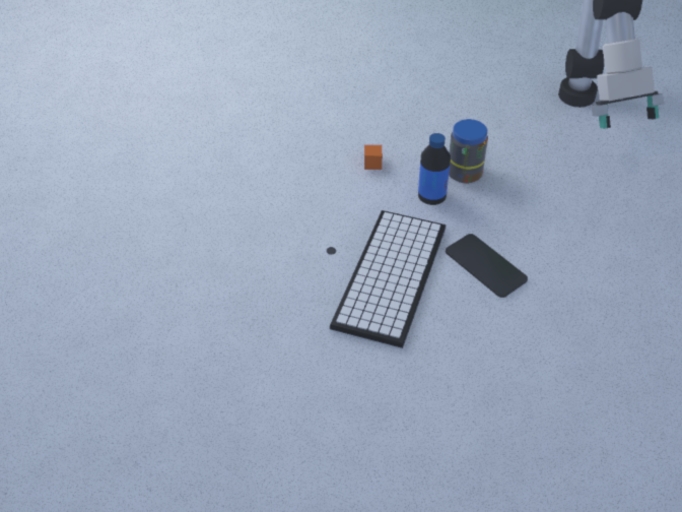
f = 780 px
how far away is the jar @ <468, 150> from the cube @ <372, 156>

Just about 0.20 metres.

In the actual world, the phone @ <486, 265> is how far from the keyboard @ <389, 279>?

Around 0.19 metres.

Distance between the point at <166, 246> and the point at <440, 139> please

About 0.55 metres.

